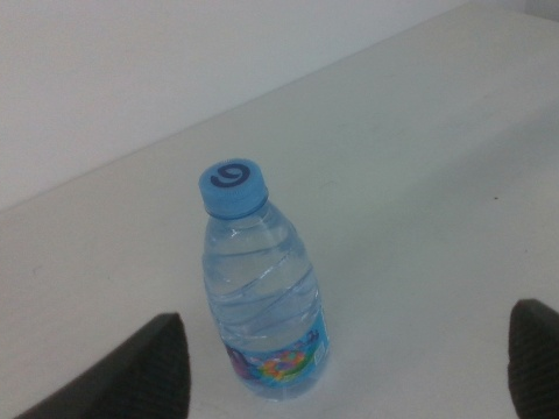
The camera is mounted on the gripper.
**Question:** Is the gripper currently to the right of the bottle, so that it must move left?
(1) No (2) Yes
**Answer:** 2

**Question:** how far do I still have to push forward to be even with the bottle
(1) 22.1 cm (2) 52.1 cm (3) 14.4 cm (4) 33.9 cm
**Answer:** 3

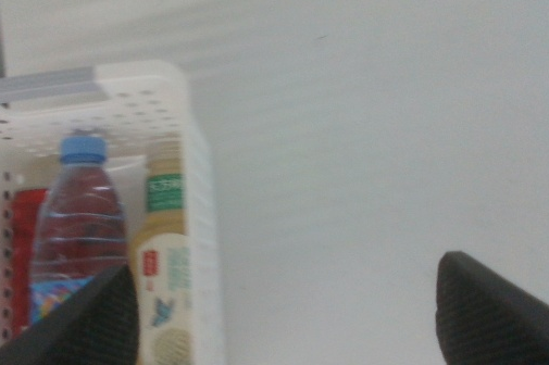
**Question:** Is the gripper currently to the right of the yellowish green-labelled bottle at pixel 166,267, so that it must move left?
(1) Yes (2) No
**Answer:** 1

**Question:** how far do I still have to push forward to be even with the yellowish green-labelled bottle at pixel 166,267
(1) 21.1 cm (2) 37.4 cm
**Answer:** 1

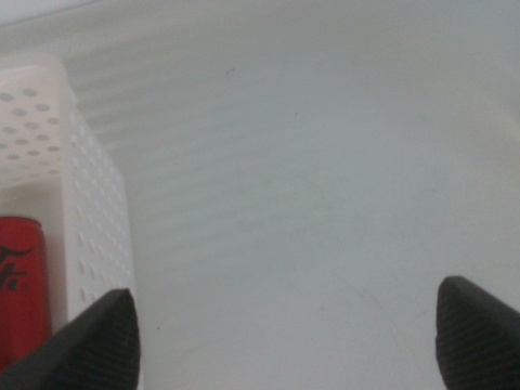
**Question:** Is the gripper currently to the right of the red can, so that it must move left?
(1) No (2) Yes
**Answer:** 2

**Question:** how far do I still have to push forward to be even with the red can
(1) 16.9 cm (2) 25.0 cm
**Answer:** 1

